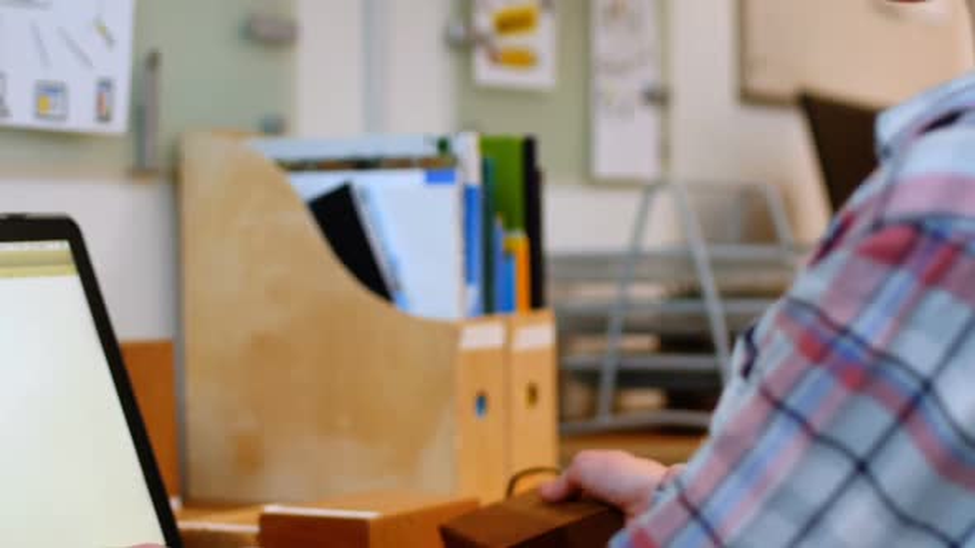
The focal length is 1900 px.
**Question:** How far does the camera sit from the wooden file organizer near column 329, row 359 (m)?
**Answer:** 1.51

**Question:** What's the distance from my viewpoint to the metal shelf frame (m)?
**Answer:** 1.95

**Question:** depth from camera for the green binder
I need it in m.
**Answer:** 1.63

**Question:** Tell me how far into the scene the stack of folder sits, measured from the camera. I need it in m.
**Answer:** 1.54

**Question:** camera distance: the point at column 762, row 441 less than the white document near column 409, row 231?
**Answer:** Yes.

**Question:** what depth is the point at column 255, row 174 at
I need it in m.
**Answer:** 1.56

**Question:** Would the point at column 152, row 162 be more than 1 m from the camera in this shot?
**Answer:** Yes.

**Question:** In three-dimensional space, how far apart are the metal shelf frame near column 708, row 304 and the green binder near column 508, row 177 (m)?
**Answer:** 0.40

